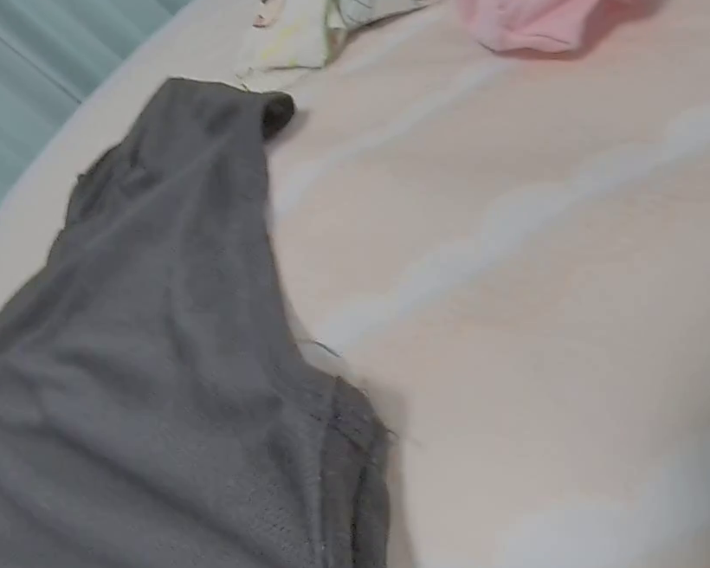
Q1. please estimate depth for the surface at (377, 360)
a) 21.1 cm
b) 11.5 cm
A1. b)

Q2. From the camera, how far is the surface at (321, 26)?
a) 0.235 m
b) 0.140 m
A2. a)

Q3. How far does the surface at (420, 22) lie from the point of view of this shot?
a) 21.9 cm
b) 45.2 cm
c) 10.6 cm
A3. a)

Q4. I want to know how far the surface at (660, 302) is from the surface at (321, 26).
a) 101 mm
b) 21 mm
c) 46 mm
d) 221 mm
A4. d)

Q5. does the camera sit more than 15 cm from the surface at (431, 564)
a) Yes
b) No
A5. b)

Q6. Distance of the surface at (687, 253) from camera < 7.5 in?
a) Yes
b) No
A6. a)

